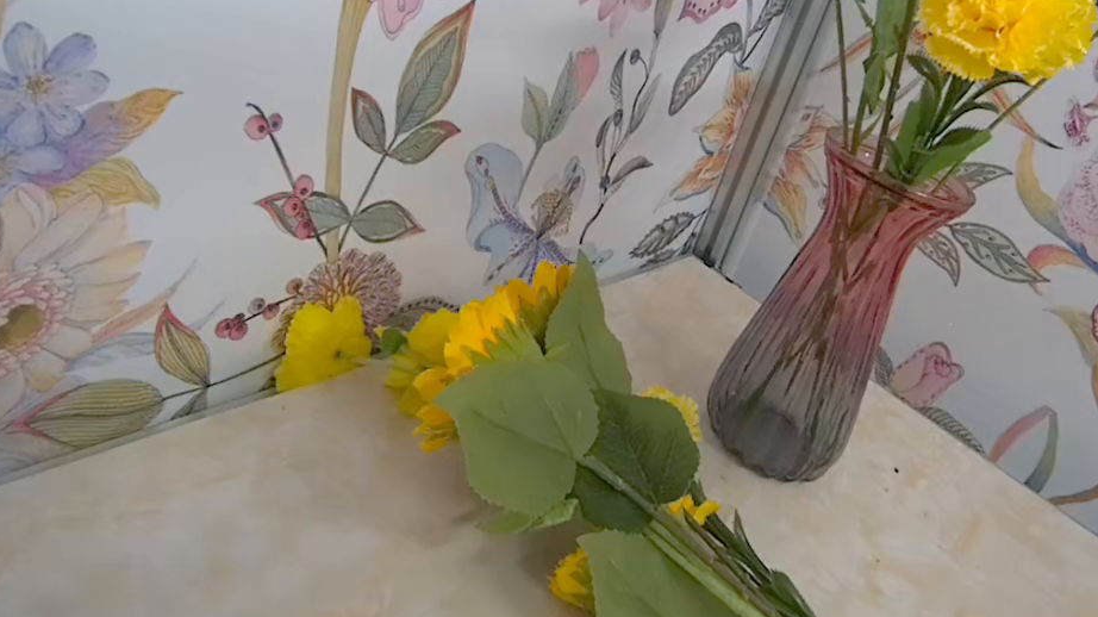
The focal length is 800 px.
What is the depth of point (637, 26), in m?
0.61
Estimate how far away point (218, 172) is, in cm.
40.2
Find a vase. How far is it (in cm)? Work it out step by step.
Position in the image: (802, 361)
Edge pixels: (756, 471), (896, 182)
Size in the image = √((896 - 756)² + (471 - 182)²) = 321 px
Actual size ≈ 20.9 cm
Distance from the camera = focal length · actual size / size in the image = 800 · 20.9 / 321 = 52.1 cm
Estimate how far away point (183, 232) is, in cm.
40.4
